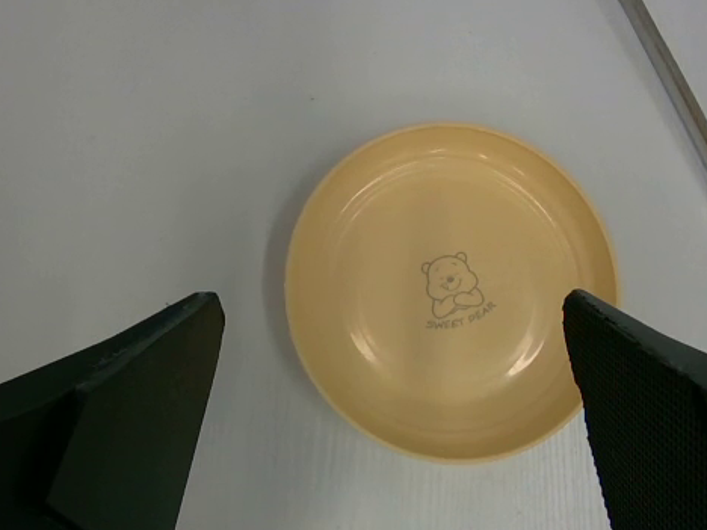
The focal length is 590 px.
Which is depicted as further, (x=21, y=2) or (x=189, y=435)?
(x=21, y=2)

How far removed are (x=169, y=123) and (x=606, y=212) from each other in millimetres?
289

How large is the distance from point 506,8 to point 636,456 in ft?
1.22

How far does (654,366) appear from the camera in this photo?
0.308 ft

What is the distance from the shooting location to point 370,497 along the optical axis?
344 mm

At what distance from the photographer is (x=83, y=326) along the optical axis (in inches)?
13.78

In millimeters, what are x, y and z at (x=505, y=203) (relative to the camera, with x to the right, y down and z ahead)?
(97, -40, 371)

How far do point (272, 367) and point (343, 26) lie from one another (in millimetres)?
228

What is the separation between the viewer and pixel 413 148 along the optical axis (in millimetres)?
363

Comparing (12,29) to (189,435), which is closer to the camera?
(189,435)

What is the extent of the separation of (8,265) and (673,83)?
449 millimetres

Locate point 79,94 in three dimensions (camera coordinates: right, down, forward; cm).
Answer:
(-17.2, -10.8, 37.2)

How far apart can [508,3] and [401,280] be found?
0.702 feet

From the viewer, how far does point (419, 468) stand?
348mm

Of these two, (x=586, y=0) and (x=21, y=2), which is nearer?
(x=21, y=2)

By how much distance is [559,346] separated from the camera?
359 millimetres

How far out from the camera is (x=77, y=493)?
0.299 feet

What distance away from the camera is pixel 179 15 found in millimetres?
385

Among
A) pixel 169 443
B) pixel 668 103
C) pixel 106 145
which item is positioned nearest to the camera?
pixel 169 443

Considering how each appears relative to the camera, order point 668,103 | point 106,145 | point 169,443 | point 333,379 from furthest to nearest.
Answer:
point 668,103, point 106,145, point 333,379, point 169,443

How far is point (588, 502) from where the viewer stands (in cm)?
35.1

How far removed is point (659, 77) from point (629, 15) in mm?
51

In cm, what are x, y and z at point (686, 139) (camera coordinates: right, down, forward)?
(23.3, -8.7, 39.4)
